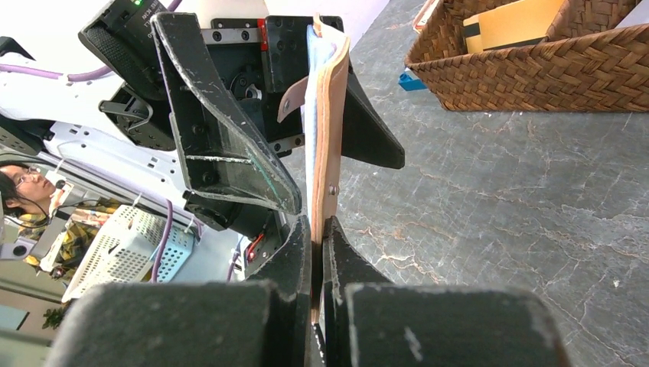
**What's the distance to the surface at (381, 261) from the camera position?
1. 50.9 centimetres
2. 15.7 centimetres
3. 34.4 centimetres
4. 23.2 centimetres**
3

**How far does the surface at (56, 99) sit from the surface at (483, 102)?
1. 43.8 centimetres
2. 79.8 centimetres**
1

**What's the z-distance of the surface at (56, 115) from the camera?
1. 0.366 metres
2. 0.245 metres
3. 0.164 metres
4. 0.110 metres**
1

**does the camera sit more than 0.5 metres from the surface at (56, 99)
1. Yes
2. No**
2

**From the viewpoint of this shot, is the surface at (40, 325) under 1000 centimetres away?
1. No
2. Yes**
2

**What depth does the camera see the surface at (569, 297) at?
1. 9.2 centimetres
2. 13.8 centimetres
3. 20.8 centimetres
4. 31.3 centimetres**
3

